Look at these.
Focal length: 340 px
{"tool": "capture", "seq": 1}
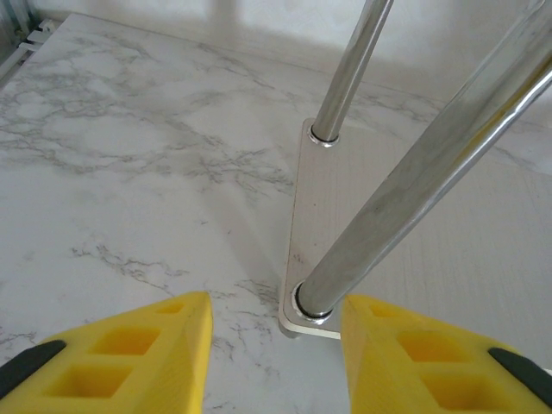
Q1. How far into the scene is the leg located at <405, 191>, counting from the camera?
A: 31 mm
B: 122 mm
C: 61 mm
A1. B

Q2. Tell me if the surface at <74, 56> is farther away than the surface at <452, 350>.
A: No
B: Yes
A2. B

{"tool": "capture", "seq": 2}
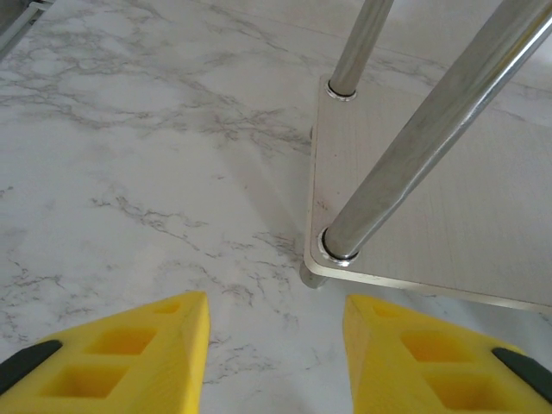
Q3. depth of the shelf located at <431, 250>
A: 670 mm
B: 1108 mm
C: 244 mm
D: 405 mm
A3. C

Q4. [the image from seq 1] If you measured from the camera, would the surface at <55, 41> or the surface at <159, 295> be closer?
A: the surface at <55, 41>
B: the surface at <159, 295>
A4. B

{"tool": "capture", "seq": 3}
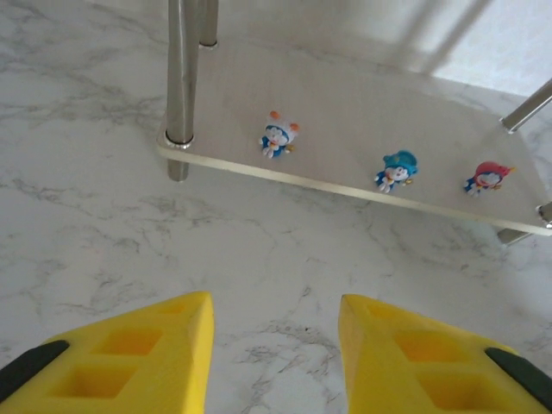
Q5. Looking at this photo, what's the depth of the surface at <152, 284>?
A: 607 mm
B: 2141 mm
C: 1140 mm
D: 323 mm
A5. D

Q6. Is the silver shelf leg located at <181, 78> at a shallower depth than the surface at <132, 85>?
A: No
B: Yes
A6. B

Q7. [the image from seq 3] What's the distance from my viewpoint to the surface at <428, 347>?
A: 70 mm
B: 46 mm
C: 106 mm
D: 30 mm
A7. A

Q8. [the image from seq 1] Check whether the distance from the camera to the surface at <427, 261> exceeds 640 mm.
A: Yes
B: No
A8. B

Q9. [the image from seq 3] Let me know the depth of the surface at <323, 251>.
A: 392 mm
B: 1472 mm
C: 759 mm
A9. A

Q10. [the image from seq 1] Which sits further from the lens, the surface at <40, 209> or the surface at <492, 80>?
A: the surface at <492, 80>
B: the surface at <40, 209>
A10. B

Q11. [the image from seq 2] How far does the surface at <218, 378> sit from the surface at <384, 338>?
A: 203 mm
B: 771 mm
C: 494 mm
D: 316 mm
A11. A

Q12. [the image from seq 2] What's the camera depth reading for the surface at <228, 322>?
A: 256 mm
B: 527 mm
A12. A

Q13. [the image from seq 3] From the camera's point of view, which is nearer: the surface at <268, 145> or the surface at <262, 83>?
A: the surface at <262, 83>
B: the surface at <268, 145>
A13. B

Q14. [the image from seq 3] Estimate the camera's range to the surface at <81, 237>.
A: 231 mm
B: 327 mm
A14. B

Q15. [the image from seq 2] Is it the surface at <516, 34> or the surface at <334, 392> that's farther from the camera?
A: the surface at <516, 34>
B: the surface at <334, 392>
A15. B

